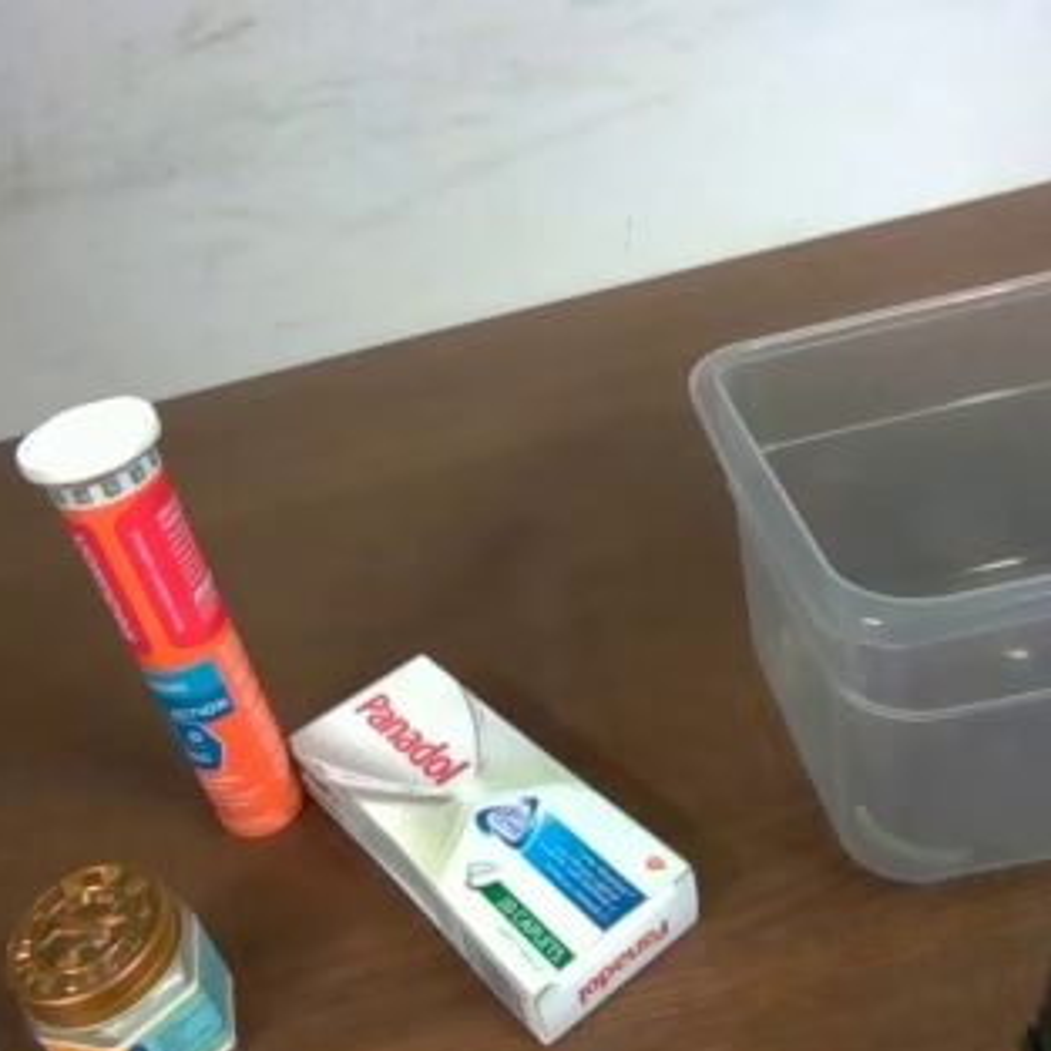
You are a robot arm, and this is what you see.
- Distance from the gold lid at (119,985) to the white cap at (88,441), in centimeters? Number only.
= 12.5
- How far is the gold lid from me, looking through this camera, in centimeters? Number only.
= 24.2
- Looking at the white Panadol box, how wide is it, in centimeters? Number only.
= 5.2
